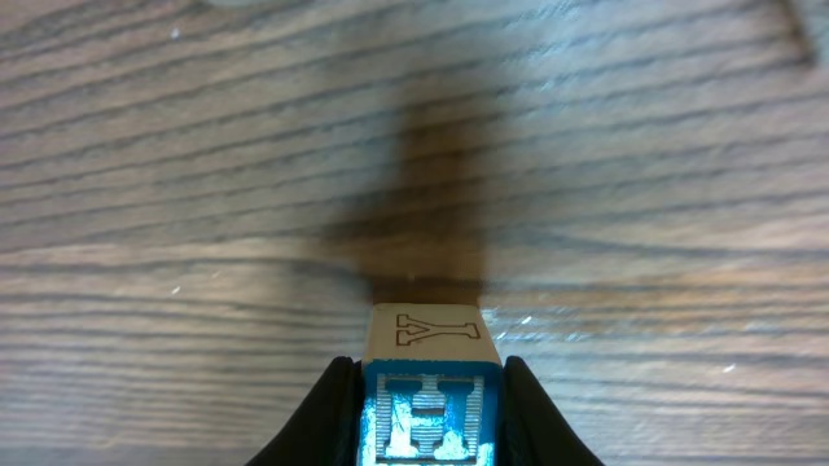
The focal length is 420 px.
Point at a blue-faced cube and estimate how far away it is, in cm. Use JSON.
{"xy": [430, 361], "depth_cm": 8.2}
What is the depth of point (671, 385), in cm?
12.0
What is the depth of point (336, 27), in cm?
10.1
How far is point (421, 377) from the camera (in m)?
0.082
